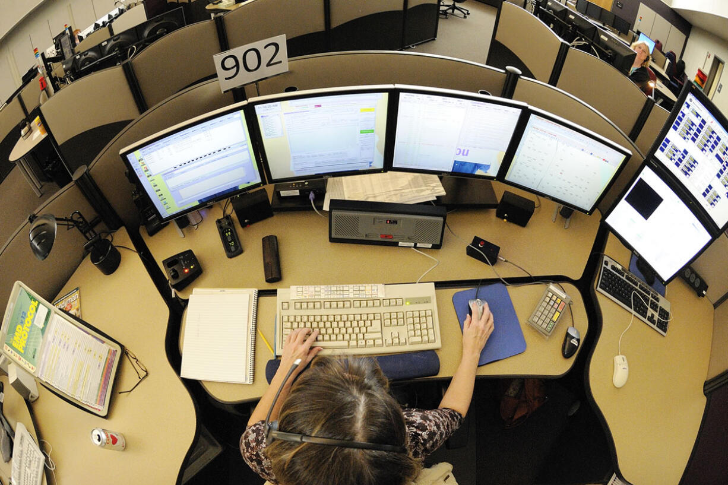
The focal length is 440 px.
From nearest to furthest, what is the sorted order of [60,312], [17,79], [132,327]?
[60,312]
[132,327]
[17,79]

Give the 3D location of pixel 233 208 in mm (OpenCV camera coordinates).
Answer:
(-543, -140, 1841)

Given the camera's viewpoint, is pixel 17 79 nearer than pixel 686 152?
No

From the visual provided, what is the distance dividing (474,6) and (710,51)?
114 inches

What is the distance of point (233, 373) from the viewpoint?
1.42 meters

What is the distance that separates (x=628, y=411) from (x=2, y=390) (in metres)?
1.98

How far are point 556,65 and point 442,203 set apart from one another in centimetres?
128

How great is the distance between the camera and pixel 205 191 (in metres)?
1.65

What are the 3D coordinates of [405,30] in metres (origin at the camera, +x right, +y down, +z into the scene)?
(0.42, -2.12, 4.44)

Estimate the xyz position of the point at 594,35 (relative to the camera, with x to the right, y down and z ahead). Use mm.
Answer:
(1332, -1197, 2564)

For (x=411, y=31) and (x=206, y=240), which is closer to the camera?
(x=206, y=240)

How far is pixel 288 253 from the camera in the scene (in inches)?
68.0

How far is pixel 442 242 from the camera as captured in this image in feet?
5.75

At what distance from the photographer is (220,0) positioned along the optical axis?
480 cm

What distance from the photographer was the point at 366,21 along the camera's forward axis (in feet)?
13.0

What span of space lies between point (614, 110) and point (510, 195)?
3.03 ft

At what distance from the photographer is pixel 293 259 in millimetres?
1708

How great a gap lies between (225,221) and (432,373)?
975mm

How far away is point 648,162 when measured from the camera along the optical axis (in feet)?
4.93

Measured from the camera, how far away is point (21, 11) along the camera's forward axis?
4.97m

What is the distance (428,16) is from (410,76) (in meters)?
2.99

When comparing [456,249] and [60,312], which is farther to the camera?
[456,249]

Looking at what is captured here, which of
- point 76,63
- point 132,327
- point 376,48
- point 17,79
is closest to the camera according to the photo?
point 132,327
